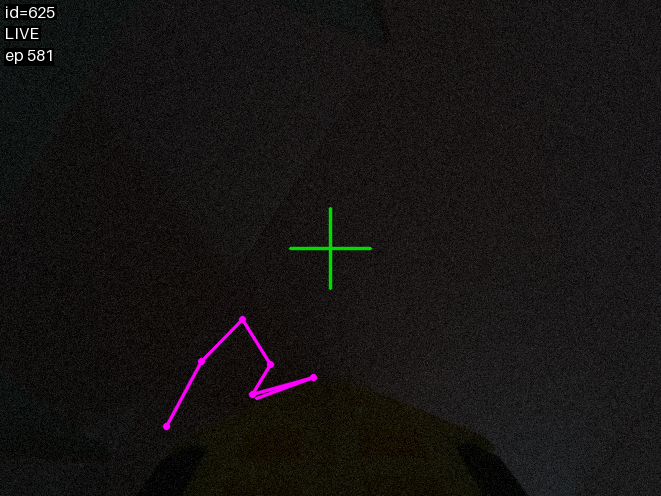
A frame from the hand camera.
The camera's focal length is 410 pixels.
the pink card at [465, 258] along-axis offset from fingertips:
20 mm
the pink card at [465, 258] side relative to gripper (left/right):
Right
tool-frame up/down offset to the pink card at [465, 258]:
27 mm up
